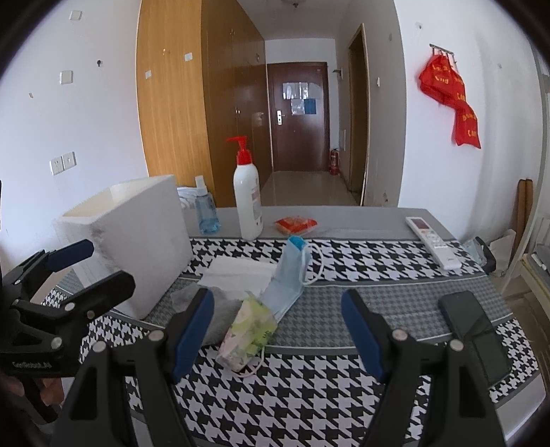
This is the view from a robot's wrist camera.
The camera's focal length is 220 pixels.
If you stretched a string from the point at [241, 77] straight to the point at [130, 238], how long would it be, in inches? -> 91.0
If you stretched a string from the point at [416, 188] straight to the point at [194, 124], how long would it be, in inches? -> 60.9
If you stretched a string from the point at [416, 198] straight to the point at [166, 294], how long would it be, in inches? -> 57.6
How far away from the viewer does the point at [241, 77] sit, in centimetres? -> 190.6
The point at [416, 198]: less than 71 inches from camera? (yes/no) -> Yes.
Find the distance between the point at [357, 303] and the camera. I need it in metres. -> 0.089
